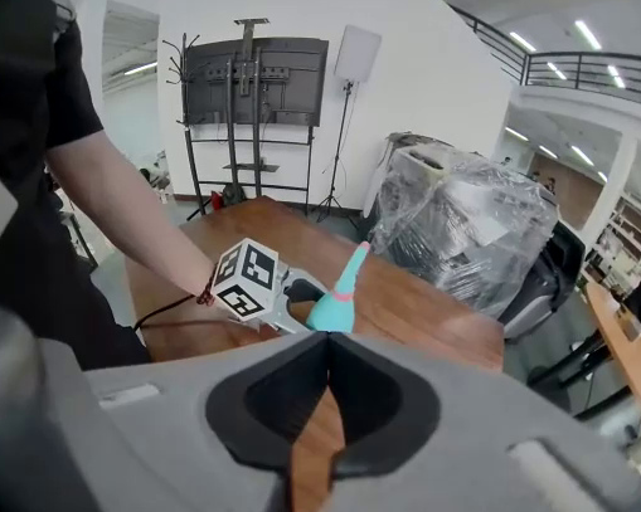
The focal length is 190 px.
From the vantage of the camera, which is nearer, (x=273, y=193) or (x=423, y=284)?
(x=423, y=284)

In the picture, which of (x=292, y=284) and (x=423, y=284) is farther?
(x=423, y=284)

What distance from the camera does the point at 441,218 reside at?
517 millimetres

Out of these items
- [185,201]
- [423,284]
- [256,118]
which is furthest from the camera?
[185,201]

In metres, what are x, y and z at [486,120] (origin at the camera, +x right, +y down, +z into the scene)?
(1.808, -1.435, 1.328)

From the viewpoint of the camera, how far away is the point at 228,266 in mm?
226

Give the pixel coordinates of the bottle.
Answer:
[335,305]

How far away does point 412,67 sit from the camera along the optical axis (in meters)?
1.054

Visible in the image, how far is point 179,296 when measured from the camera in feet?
1.283

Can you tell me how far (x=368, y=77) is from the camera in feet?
3.353

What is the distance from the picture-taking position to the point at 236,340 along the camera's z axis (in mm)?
339

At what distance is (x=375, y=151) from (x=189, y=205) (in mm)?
2139

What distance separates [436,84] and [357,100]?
31.42 inches

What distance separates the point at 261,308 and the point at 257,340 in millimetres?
160

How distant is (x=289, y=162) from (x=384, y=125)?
0.930 m

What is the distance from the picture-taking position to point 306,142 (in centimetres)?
146.8

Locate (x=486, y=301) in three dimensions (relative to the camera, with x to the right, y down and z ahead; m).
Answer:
(0.685, 0.206, 0.633)

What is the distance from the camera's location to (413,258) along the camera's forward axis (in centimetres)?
65.9
